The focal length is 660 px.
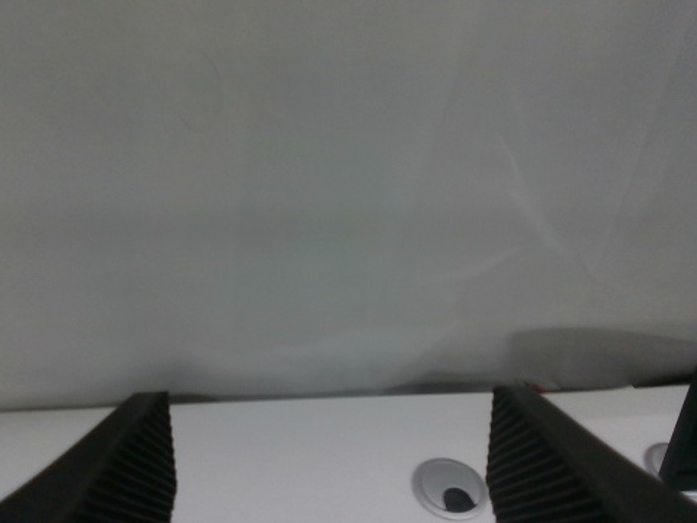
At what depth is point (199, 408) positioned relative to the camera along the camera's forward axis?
0.561 meters

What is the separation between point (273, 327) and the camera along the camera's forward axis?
572 millimetres

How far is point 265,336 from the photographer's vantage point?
57.4 centimetres

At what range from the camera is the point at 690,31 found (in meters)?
0.516

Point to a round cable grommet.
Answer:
(452, 488)

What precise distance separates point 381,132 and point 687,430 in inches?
10.90

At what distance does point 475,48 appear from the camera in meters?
0.477

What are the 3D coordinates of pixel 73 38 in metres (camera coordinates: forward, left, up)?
(0.404, 0.172, 0.139)

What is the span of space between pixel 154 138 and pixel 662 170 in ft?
1.408

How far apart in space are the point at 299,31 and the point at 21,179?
0.216 meters

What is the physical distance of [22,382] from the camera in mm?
534

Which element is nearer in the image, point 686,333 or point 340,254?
point 340,254

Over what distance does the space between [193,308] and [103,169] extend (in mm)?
142

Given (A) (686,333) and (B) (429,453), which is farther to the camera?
(A) (686,333)

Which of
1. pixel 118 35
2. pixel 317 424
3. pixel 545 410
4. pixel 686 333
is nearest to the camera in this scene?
pixel 545 410

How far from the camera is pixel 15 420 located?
0.525 metres

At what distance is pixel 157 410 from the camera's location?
0.351ft

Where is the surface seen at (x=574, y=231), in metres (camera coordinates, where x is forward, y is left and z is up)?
(0.602, -0.201, 0.027)
